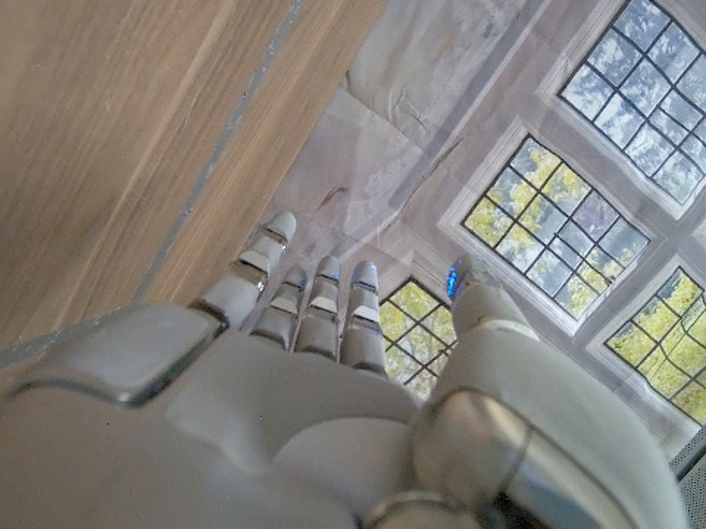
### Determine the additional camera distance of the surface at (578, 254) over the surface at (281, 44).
29 cm

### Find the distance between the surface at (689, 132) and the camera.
59 cm

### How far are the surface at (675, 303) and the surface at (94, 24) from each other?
90 cm

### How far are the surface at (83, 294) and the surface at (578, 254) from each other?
73 cm

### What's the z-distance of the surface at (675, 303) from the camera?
64 cm

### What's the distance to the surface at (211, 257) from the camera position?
50 cm

